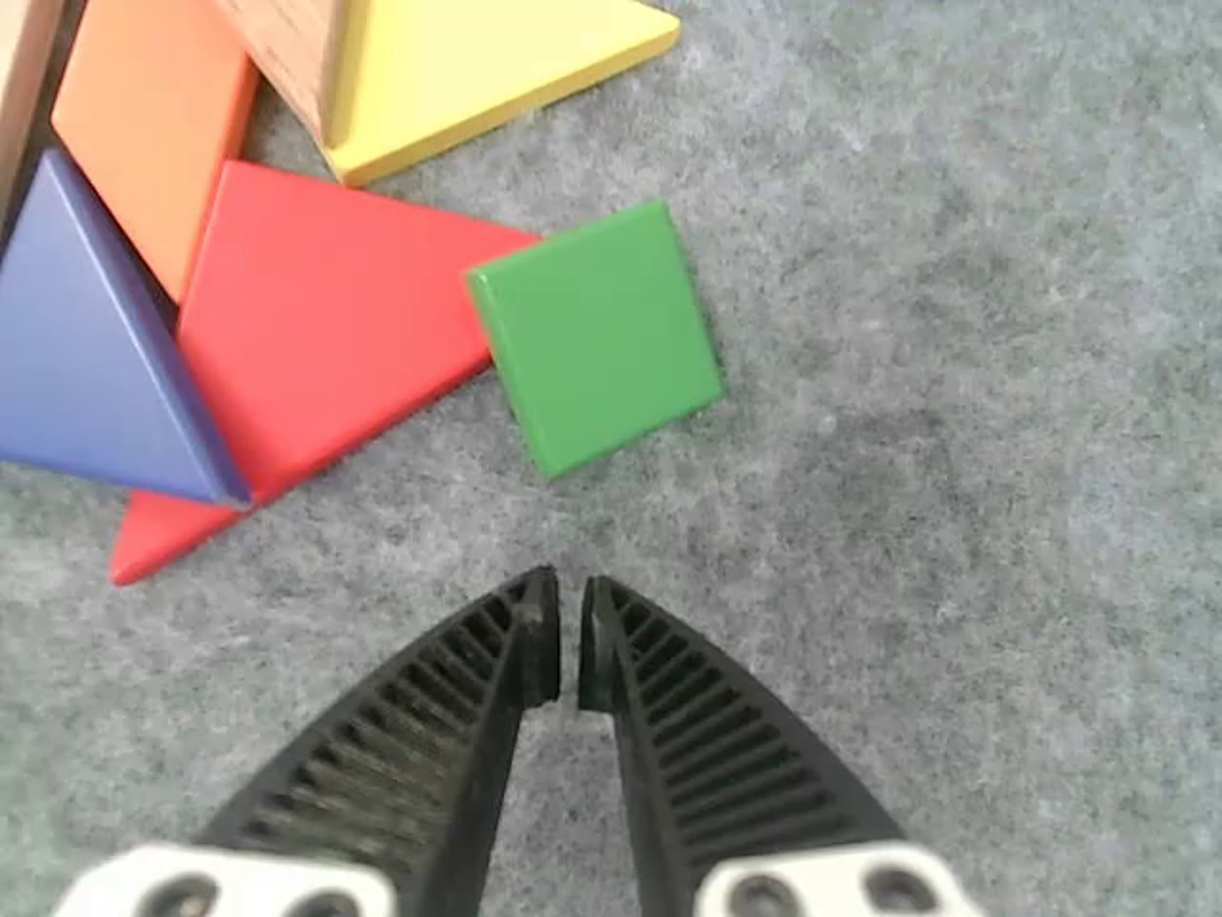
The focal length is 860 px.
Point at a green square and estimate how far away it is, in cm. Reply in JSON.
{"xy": [596, 335], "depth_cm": 13.5}
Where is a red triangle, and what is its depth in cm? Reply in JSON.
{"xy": [327, 325], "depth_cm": 13.6}
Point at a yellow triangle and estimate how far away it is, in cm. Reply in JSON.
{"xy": [480, 65], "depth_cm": 15.2}
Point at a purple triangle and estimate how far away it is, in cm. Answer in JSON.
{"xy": [96, 365], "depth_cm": 12.1}
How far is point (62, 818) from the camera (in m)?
0.13
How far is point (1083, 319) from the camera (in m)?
0.17
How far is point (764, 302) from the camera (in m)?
0.16
